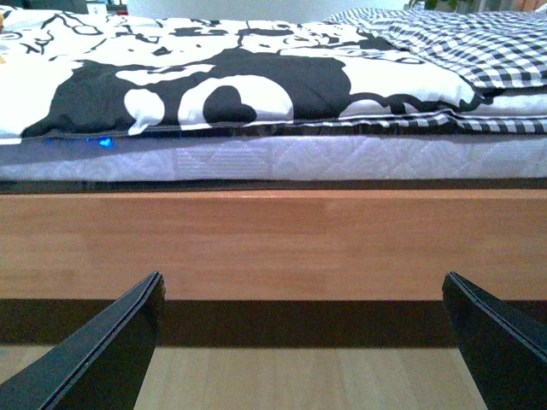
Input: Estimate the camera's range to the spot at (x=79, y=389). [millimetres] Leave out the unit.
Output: 61
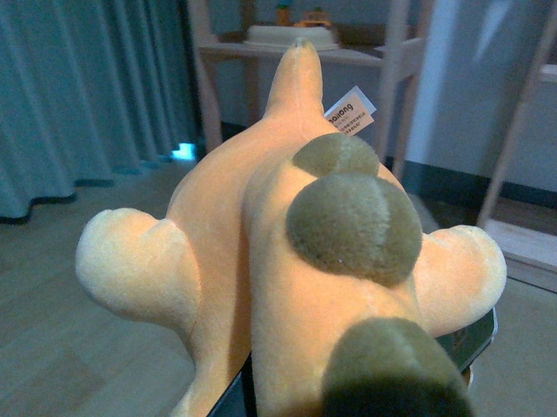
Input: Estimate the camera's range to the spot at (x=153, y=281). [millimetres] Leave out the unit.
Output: 127
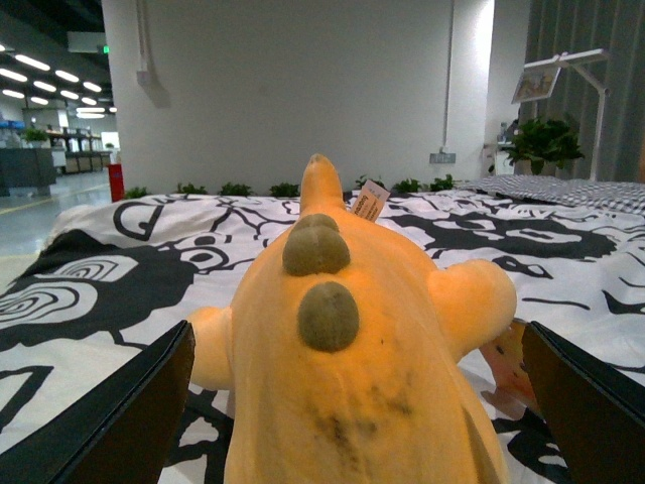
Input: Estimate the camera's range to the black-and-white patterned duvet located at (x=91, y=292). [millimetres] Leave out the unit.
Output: 428
